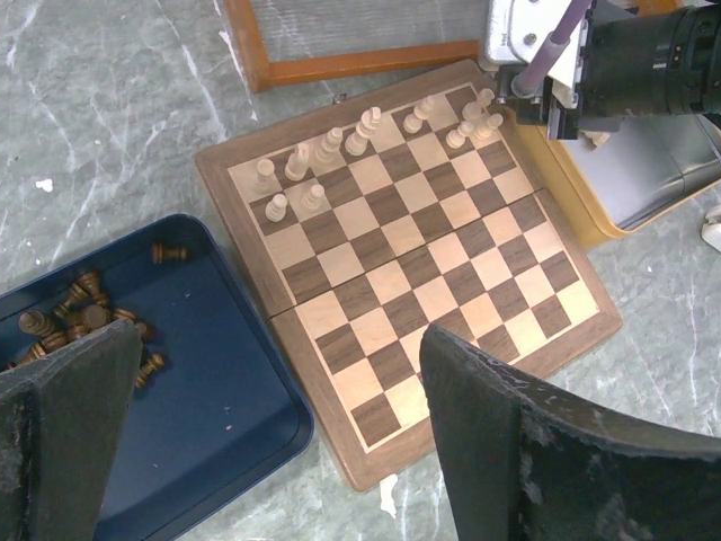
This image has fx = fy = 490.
Straight-line range from the fingertips to the dark blue tray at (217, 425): 24.1 cm.
The fingertips would draw even with the small cream pawn at (297, 163) after a forward move of 22.3 cm.
The approach-axis offset between the TCP and the board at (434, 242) is 20.0 cm.
The left/right displacement of the small cream pawn at (297, 163) relative to the tool tip is 0.4 cm right.
From the hand's current position, the board is to the right.
